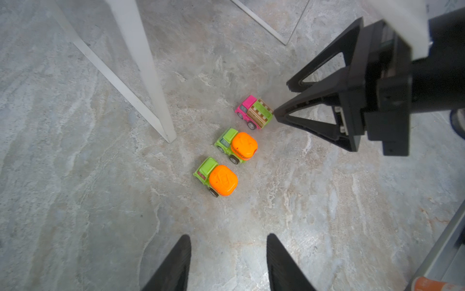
- The pink-and-teal car seen at (254,111) width? I need it in mm. Tell me briefly.
- Close to 43 millimetres.
